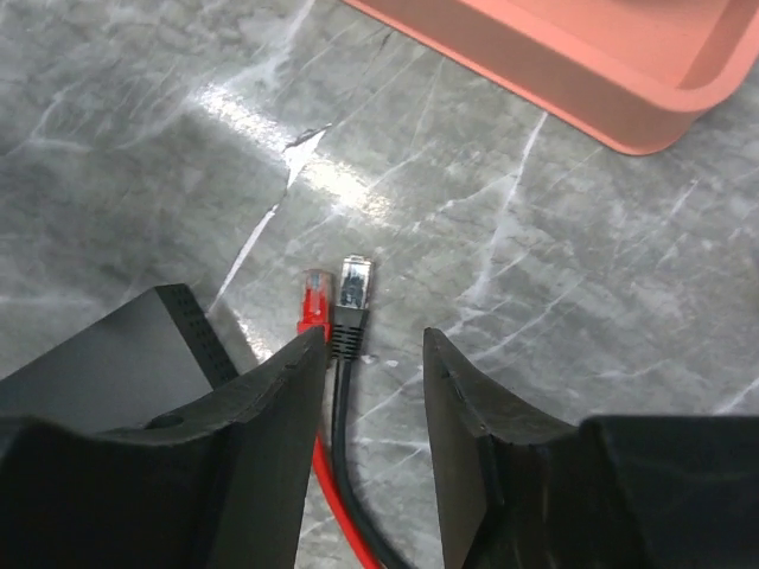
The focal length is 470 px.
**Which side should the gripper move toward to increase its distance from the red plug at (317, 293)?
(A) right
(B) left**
A

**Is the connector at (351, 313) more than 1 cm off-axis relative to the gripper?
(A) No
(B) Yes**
B

